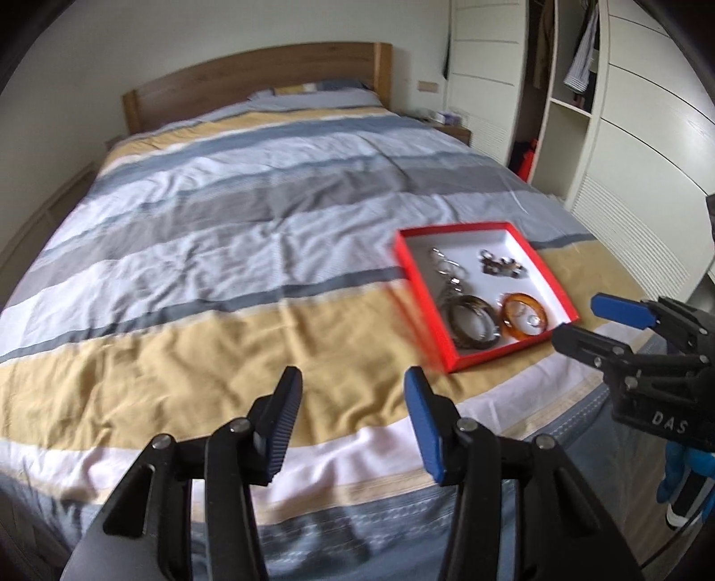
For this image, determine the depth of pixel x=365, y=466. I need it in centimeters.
19.8 centimeters

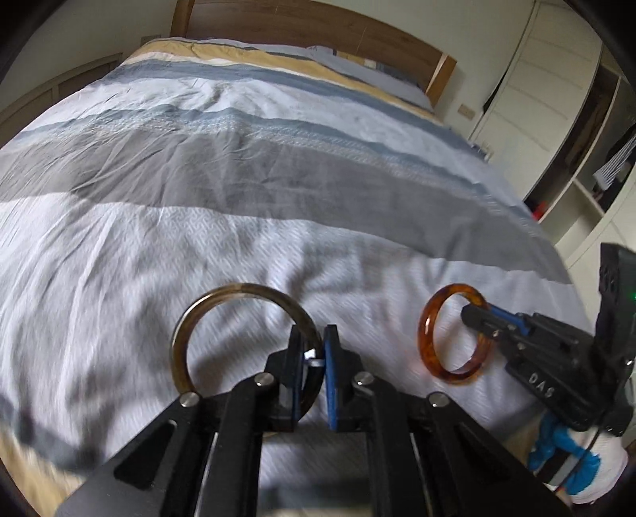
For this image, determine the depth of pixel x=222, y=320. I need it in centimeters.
13.0 centimeters

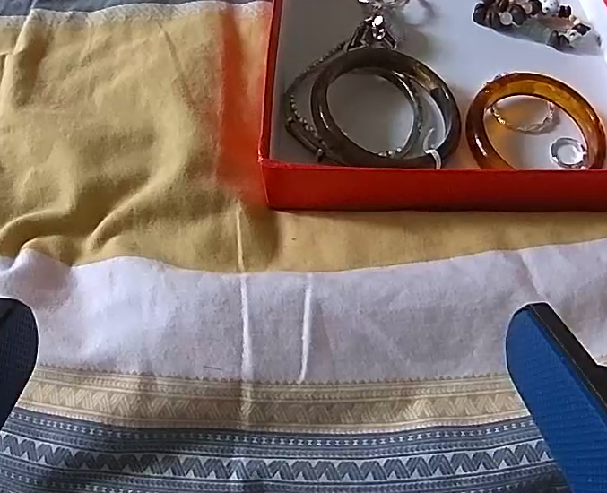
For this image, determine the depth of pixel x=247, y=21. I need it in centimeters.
29.6 centimeters

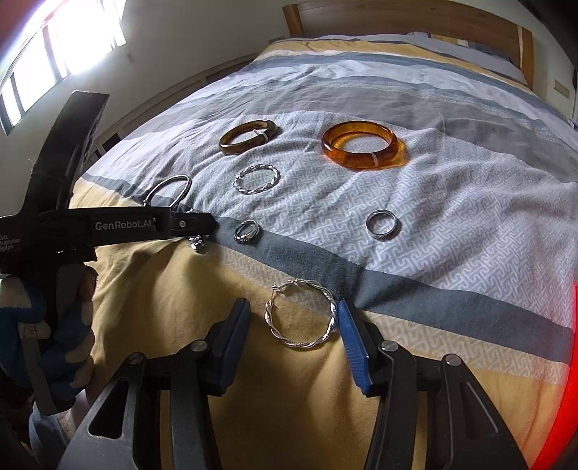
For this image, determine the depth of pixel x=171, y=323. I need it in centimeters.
11.6 centimeters

